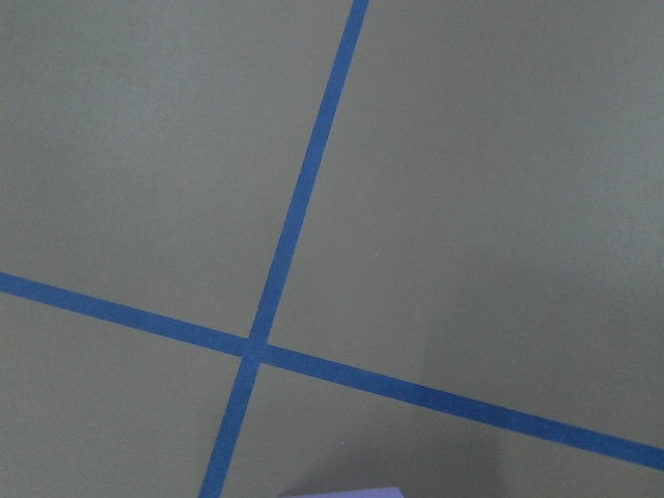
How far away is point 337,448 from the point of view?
0.240 m

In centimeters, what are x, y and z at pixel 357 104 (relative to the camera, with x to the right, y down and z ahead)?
(1.5, -8.9, 29.1)

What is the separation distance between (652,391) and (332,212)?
0.191 m

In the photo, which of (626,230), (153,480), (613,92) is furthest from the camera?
(613,92)

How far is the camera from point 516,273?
0.861 feet

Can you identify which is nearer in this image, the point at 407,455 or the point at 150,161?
the point at 407,455

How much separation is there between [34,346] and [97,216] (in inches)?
3.01

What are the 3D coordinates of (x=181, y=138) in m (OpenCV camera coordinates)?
(-0.089, -0.067, 0.285)

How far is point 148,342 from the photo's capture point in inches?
10.02

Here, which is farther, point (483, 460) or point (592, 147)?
point (592, 147)

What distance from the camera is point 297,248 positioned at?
0.267 meters

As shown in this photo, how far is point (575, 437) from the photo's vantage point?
9.45 inches

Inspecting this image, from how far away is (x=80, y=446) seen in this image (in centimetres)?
24.1

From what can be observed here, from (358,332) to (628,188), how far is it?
0.576ft

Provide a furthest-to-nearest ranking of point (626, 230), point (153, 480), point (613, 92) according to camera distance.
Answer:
1. point (613, 92)
2. point (626, 230)
3. point (153, 480)

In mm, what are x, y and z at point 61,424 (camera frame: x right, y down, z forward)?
(-138, 89, 244)

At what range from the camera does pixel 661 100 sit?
290 millimetres

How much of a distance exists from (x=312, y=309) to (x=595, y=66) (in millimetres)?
229

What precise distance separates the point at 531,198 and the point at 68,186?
0.266m

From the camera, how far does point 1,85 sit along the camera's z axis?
0.296 meters

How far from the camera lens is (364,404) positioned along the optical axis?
0.245 metres

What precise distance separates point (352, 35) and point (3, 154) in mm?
222

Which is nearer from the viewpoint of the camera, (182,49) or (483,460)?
(483,460)
